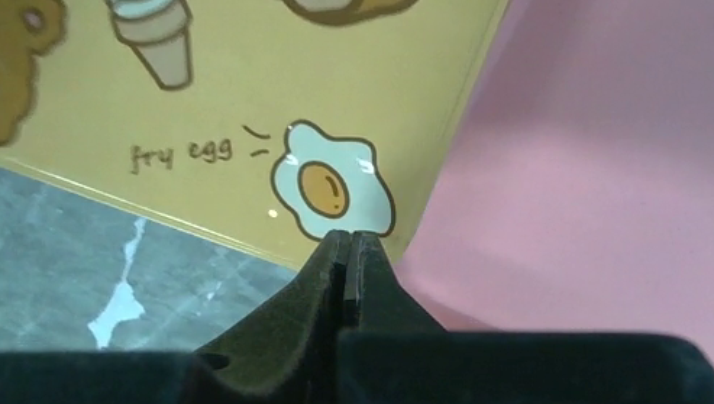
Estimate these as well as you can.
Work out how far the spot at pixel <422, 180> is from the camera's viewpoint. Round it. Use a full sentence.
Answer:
The depth of the spot at pixel <422, 180> is 6 inches.
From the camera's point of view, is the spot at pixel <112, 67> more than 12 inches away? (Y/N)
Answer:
N
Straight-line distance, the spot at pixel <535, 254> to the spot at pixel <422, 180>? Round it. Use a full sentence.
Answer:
The straight-line distance between the spot at pixel <535, 254> and the spot at pixel <422, 180> is 4 inches.
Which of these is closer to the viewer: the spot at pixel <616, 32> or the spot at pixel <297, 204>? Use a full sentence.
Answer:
Of the spot at pixel <616, 32> and the spot at pixel <297, 204>, the one in front from the camera's view is the spot at pixel <297, 204>.
